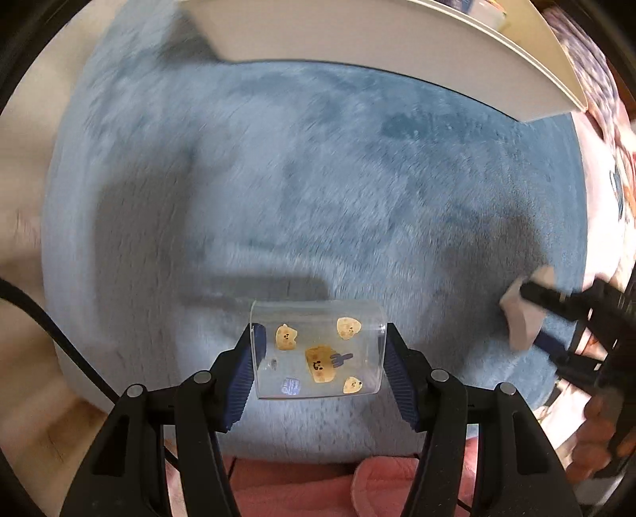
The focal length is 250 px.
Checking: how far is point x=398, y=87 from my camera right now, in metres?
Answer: The camera is 0.111 m from point x=398, y=87.
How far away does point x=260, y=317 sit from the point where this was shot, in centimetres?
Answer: 9.8 cm.
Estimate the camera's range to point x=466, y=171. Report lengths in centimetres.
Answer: Maybe 11.9 cm.
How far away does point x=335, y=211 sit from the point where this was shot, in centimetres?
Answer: About 11.6 cm from the camera.
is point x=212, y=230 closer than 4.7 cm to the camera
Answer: no
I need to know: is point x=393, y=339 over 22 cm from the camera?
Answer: no
